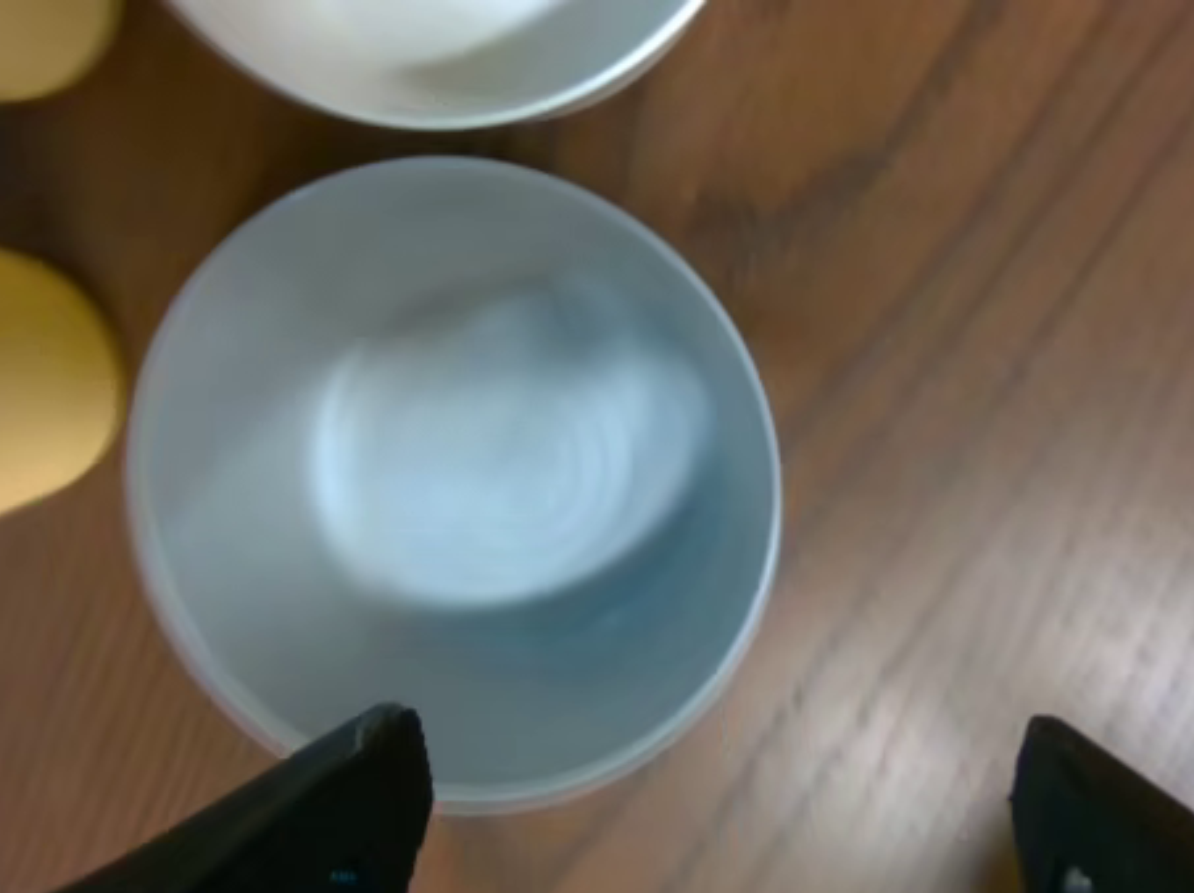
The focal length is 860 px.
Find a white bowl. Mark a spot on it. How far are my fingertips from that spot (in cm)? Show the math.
Where the fingertips would meet: pixel (707, 784), depth ≈ 9.5 cm
White bowl: pixel (457, 470), depth ≈ 19.9 cm
Ahead = object depth − fingertip depth = 19.9 − 9.5 = 10.4 cm
Right of the fingertips ≈ -5.8 cm
Down from the fingertips ≈ -3.5 cm
Total distance = √(ahead² + right² + down²) = √(10.4² + (-5.8)² + (-3.5)²) = 12.4 cm
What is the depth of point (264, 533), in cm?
18.5
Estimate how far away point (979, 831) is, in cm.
20.7
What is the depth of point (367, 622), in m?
0.199
